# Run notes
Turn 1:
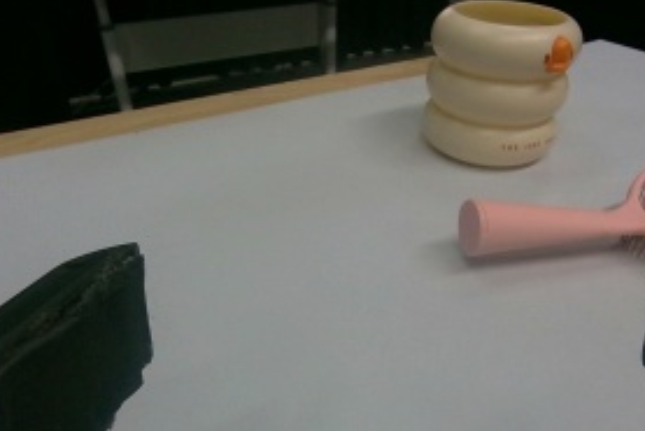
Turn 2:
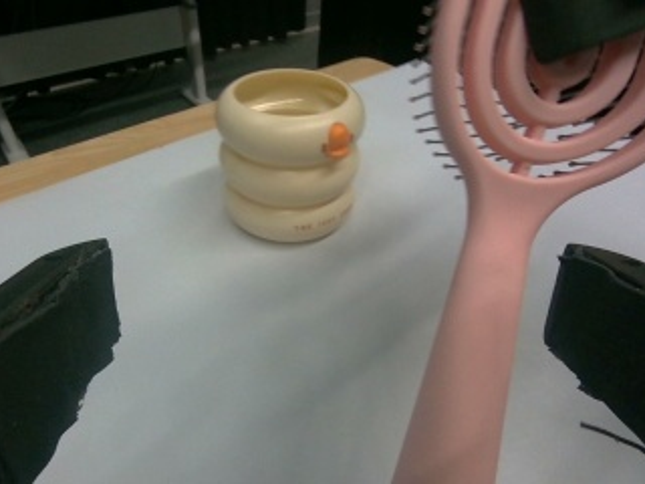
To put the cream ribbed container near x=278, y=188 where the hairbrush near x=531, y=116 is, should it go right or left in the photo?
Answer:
right
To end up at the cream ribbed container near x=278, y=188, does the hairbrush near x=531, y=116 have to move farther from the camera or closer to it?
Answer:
farther
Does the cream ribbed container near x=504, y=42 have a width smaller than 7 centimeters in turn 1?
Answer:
No
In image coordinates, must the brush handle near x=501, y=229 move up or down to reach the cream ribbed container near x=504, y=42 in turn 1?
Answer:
up
